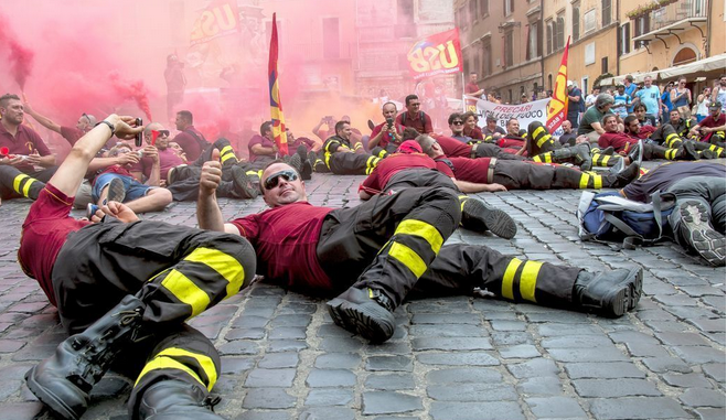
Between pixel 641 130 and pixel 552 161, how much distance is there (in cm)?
388

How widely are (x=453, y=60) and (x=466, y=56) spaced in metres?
29.5

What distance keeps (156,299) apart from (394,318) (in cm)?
105

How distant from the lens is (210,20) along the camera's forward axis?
1942 centimetres

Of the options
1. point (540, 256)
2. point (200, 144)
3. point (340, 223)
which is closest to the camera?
point (340, 223)

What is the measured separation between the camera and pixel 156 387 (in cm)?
211

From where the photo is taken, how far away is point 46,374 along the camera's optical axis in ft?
7.52

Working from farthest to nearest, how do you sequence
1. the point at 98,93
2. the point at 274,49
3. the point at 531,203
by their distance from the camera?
the point at 98,93 → the point at 274,49 → the point at 531,203

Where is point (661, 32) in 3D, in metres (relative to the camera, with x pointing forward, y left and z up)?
(27.02, -11.61, 6.92)

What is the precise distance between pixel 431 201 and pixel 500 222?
2217 mm

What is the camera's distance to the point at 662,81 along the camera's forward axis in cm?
2284

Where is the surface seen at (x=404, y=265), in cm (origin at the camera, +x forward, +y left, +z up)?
(307, -18, -24)

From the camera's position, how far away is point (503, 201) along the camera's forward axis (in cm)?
744

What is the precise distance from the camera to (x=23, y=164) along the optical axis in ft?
28.8

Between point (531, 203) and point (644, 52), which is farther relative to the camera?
point (644, 52)

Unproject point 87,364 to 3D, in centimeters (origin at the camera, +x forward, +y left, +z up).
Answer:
(235, 93, -52)

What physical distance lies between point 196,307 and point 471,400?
1019mm

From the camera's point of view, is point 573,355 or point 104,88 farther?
point 104,88

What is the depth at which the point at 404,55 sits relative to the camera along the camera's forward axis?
24172 millimetres

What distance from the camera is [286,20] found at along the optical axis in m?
22.5

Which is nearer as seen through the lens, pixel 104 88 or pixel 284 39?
pixel 104 88

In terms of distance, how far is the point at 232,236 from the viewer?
2631 mm

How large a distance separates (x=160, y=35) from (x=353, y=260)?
1579 cm
